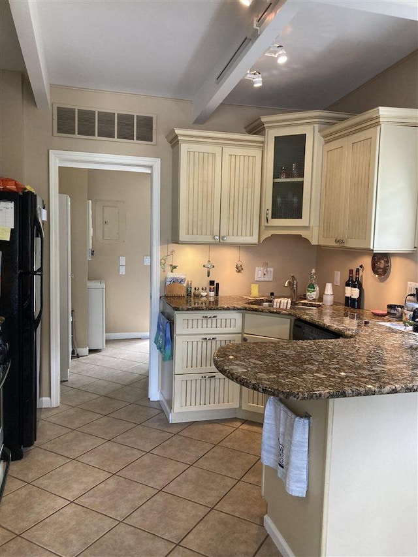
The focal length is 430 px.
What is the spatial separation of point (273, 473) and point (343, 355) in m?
0.67

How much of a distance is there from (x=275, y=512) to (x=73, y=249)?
3.83 meters

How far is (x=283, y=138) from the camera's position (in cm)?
351

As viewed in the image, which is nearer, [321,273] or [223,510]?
[223,510]

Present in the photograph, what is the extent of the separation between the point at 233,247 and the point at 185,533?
242 cm

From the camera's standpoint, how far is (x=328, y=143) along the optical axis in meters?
3.32

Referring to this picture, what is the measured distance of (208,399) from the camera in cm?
336

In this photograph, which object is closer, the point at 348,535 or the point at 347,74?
the point at 348,535

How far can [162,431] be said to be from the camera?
3.22 m

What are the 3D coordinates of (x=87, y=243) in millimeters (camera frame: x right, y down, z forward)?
(-1476, -422, 5180)

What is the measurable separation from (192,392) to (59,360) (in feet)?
4.21

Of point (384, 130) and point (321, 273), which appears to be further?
point (321, 273)

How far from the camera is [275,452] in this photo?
185cm

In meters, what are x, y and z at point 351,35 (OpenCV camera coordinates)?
(0.86, -1.46, 2.56)

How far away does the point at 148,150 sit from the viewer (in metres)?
3.69

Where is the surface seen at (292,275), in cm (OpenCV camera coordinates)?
(77, -2, 393)

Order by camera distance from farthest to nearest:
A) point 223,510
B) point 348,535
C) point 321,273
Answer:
point 321,273
point 223,510
point 348,535

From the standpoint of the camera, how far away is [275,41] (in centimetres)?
267

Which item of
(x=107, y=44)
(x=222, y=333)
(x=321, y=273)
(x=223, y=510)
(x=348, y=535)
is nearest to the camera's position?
(x=348, y=535)

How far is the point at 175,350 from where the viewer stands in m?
3.24

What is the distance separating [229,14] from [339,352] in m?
1.87

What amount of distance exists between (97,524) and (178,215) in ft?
7.32

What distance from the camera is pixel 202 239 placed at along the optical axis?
353 centimetres
